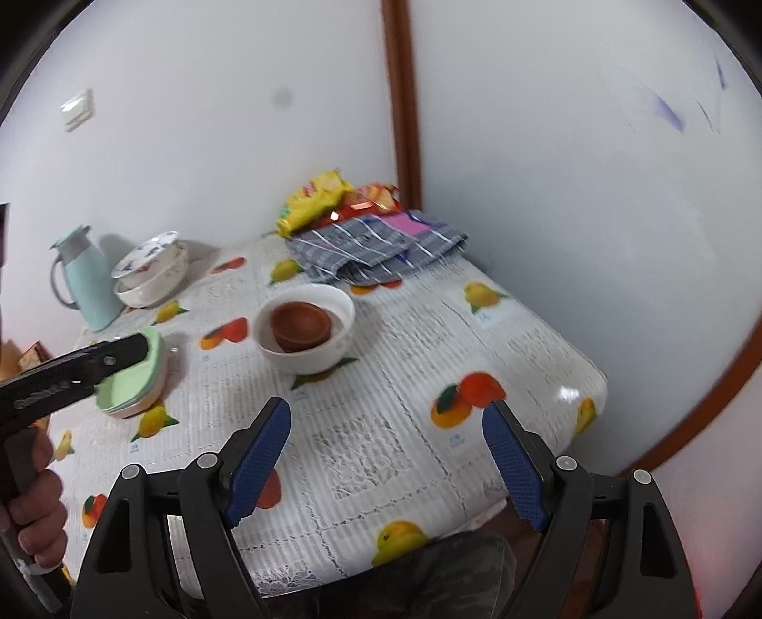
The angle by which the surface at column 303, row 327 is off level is 20°.
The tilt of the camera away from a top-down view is 50°.
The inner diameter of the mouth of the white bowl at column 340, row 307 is 11 centimetres.
